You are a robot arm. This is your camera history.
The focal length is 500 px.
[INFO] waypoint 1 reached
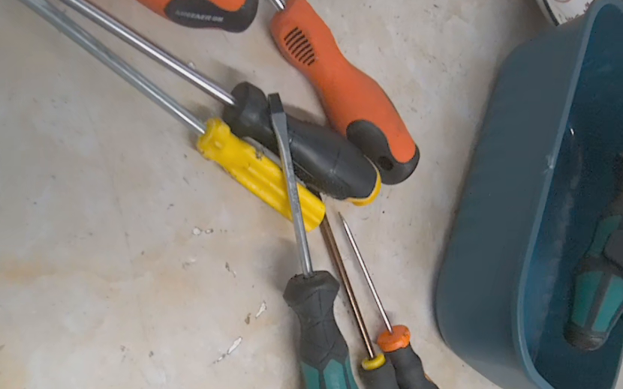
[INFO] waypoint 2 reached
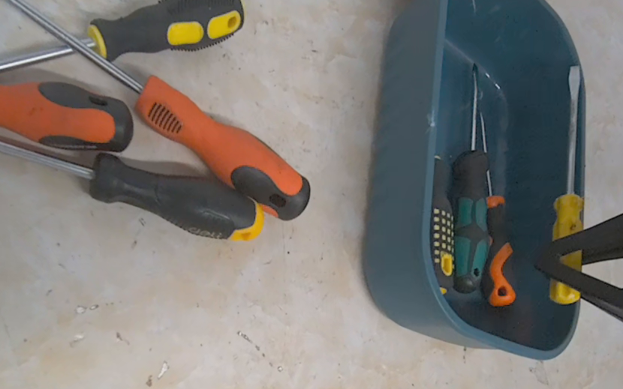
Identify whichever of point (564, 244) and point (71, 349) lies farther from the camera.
Point (564, 244).
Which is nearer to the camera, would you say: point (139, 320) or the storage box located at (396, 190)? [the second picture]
Point (139, 320).
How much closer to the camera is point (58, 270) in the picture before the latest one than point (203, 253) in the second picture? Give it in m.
0.09m.
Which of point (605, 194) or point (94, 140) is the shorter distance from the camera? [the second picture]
Point (94, 140).
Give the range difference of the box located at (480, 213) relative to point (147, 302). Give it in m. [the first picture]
Approx. 0.12m.
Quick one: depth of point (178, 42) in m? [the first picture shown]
Approx. 0.22m.
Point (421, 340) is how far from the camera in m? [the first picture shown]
Approx. 0.32m.
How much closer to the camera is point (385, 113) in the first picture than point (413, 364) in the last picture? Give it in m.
0.08m.
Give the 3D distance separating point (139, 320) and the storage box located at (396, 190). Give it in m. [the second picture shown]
Approx. 0.17m.
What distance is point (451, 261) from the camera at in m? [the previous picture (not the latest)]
Approx. 0.32m.
